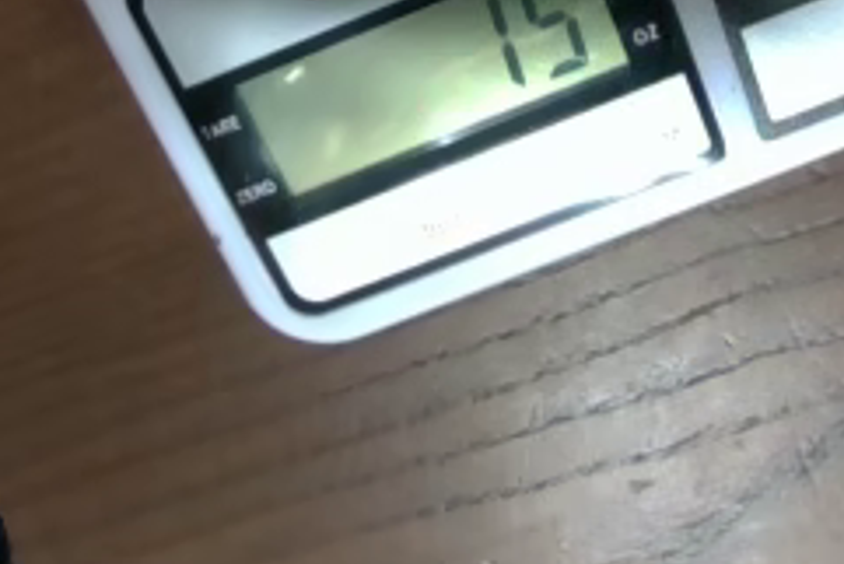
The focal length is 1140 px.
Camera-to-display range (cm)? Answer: Around 15.7 cm
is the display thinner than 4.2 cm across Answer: Yep
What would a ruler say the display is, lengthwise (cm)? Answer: Around 5.1 cm
